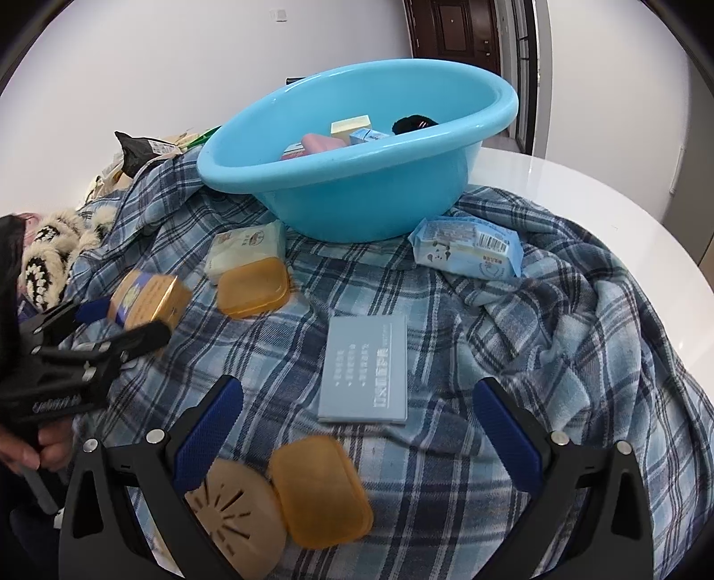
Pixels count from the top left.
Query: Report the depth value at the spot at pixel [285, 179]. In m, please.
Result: 0.133
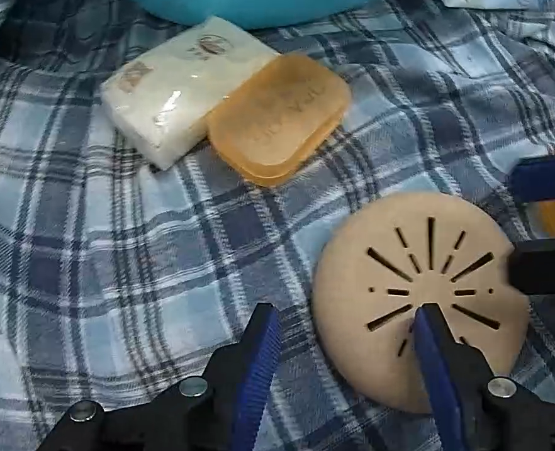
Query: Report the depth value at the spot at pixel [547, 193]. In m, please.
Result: 0.113
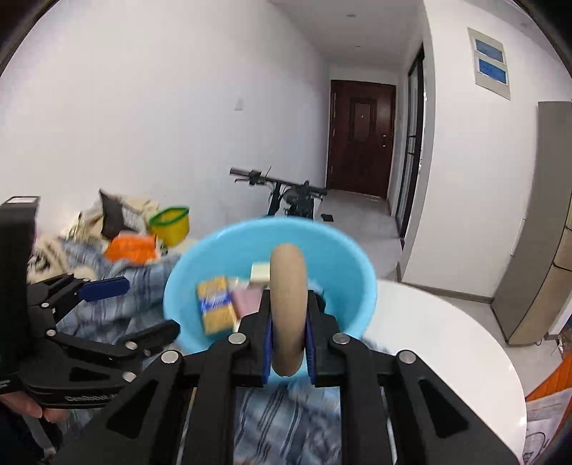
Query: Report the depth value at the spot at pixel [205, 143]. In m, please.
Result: 1.054
